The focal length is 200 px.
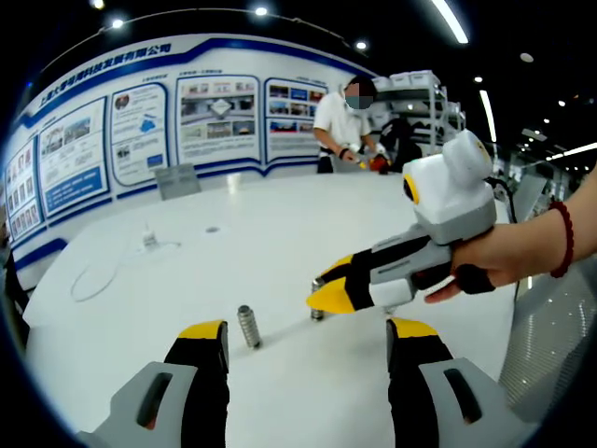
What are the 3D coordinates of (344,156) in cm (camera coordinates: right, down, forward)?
(27.2, -48.3, 123.9)

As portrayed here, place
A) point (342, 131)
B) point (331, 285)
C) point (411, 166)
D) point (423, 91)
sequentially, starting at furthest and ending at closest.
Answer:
point (423, 91) > point (342, 131) > point (331, 285) > point (411, 166)

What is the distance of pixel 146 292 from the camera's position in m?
0.239

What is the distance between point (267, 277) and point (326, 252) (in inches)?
4.93

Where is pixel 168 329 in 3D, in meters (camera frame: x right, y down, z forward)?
(-0.173, 0.128, 0.185)

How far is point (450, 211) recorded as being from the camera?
0.106 m

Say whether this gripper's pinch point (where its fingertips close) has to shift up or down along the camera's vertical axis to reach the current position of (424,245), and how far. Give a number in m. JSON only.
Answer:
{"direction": "up", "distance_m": 0.044}

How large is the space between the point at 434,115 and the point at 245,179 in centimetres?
227.6

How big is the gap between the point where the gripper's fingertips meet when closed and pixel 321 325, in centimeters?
11.1

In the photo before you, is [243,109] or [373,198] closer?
[373,198]

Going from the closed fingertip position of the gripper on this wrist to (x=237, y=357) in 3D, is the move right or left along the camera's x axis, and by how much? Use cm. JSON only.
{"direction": "left", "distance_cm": 7.3}

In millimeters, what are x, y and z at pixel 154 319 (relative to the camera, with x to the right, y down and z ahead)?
(-205, 125, 193)

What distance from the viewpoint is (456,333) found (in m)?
0.164

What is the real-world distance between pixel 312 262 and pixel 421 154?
7.998ft

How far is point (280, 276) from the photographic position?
30.0 cm

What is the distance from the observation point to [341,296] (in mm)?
157

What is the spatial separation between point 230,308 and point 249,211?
410 millimetres

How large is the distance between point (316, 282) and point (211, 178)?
2.143 meters

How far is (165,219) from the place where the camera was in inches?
22.12

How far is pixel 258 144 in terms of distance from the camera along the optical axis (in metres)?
2.135

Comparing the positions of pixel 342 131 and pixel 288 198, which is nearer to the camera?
pixel 288 198

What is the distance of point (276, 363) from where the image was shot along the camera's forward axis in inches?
6.42

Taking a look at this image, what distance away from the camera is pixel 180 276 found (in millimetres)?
289

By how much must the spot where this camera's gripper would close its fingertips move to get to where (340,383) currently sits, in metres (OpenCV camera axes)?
(0.030, 0.084, 0.025)

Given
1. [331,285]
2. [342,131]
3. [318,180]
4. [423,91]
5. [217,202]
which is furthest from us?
[423,91]

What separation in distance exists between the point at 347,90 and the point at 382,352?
1.623 metres
